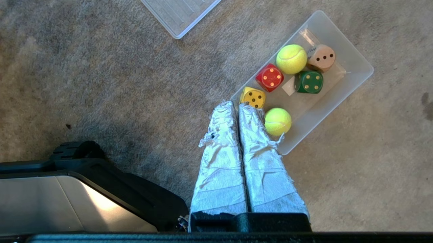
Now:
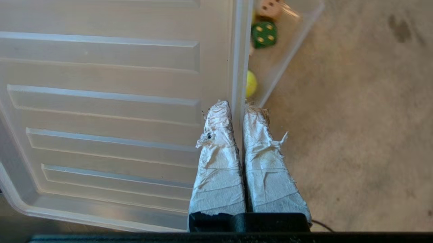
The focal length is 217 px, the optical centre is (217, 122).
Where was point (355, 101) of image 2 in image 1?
[373, 161]
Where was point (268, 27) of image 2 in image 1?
[316, 77]
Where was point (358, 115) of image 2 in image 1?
[372, 175]
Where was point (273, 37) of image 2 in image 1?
[318, 87]
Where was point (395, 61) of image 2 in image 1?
[418, 134]
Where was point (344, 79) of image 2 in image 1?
[369, 138]
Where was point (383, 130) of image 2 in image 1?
[391, 194]
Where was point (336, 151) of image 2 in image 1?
[343, 202]
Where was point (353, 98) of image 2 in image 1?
[372, 158]
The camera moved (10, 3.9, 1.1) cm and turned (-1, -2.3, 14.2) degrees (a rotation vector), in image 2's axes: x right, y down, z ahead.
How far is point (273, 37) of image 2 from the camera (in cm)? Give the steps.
In image 1: (318, 87)
Lens distortion: small
With the camera's turn undone = (318, 87) rotated by (1, 2.3, -14.2) degrees = (317, 57)
Disparity in x = 317 − 273 = 44 px
Pixels from centre = 317 − 217 = 100 px
Depth = (focal length × move right − pixels from centre × move ahead) ÷ disparity = (217 × 10 − 100 × 1.1) ÷ 44 = (2170 − 110) ÷ 44 = 2060 ÷ 44 = 46.8 cm
